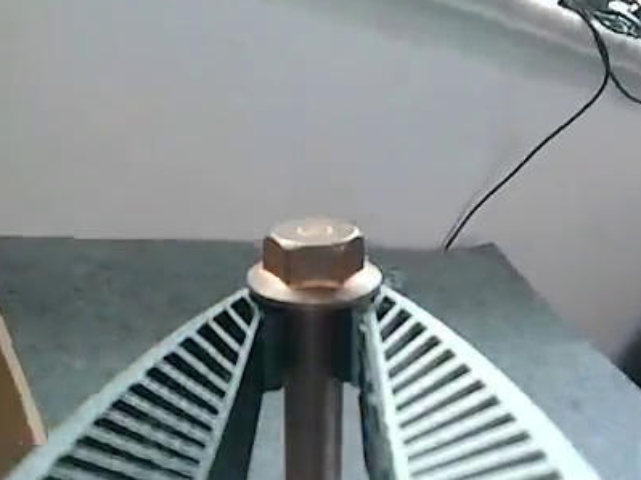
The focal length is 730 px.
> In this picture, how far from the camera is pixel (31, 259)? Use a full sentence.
Pixel (31, 259) is at a depth of 17.6 inches.
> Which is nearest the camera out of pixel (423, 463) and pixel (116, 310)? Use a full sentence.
When pixel (423, 463) and pixel (116, 310) are compared by distance to the camera, the closer is pixel (423, 463).
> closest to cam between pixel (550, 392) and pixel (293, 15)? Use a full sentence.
Looking at pixel (550, 392) and pixel (293, 15), what sits nearer the lens is pixel (293, 15).
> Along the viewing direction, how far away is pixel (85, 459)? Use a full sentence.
Pixel (85, 459) has a depth from the camera of 3.4 inches.
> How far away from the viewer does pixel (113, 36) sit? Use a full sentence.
The depth of pixel (113, 36) is 17.3 inches.
